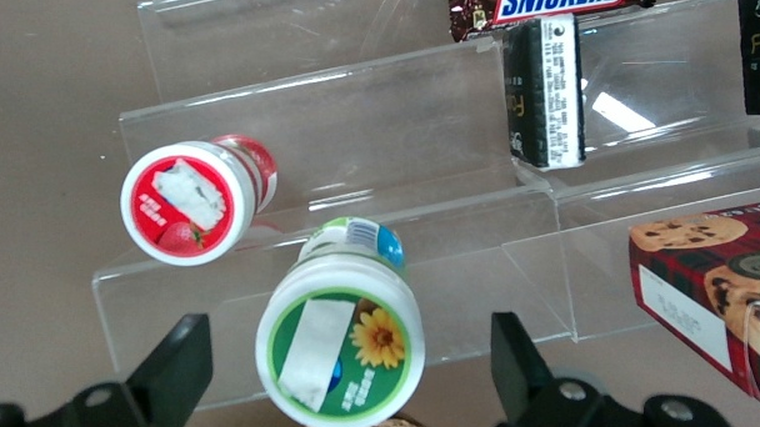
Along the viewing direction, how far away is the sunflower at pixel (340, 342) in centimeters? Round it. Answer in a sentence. The distance between the camera and the sunflower at pixel (340, 342) comes out to 15 cm.
